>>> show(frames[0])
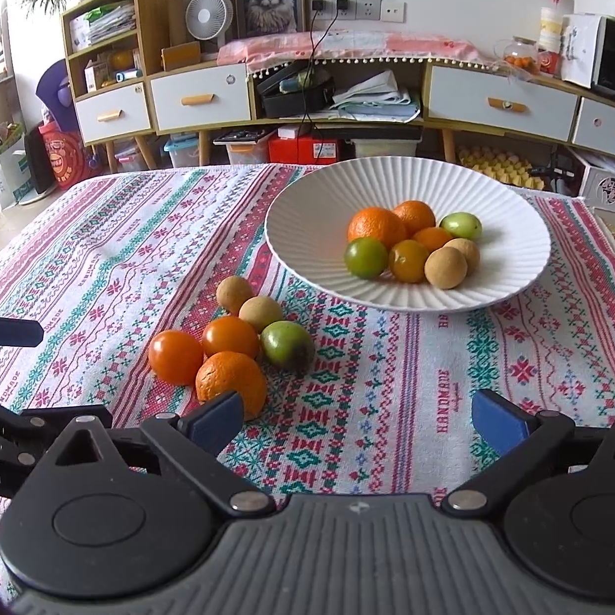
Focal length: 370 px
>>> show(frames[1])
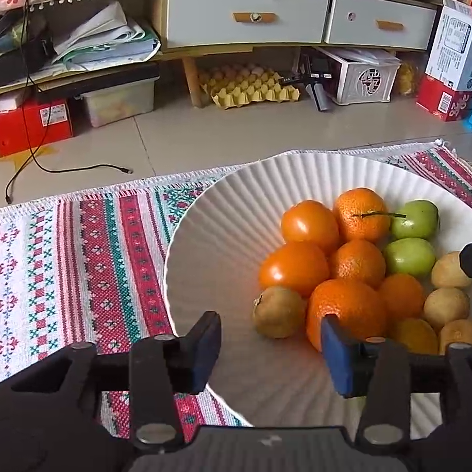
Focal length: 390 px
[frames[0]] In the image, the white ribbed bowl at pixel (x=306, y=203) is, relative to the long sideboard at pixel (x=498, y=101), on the left.
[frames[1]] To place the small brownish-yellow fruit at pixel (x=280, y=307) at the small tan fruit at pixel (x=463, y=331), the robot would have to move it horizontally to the right in the image.
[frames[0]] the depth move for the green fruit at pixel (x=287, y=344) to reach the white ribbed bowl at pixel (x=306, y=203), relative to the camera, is farther
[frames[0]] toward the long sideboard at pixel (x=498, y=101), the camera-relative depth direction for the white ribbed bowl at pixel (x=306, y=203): farther
